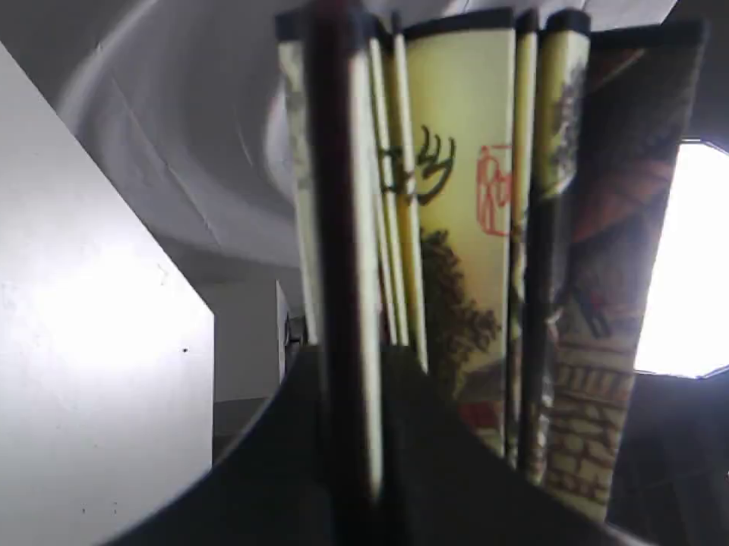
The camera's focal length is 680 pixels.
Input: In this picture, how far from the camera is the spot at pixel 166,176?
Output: About 63.6 inches.
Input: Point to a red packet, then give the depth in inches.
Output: No red packet in view, so I can't say.
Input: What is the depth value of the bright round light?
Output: Roughly 98.0 inches.
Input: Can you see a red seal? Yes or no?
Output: Yes
